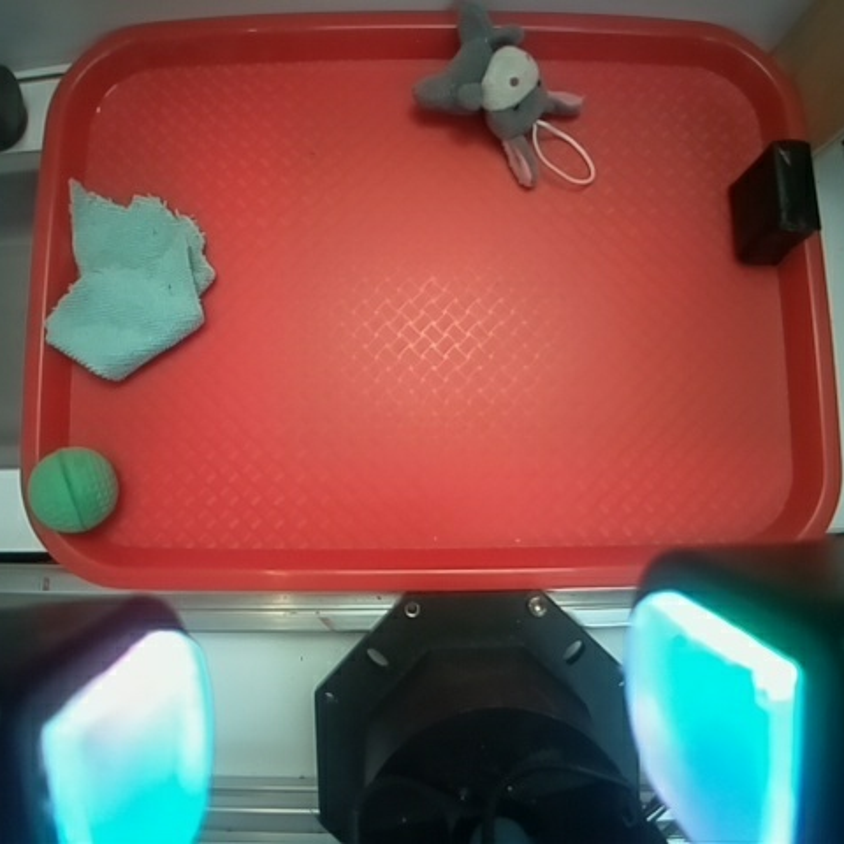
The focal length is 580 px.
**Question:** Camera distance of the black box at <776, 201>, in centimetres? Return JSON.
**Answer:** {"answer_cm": 26.5}

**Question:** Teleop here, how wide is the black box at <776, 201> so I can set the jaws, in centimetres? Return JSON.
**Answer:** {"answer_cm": 4.3}

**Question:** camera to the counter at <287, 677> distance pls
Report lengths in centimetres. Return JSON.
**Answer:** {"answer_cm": 28.4}

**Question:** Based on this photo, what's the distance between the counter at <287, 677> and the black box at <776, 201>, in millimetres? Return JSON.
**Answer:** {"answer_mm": 331}

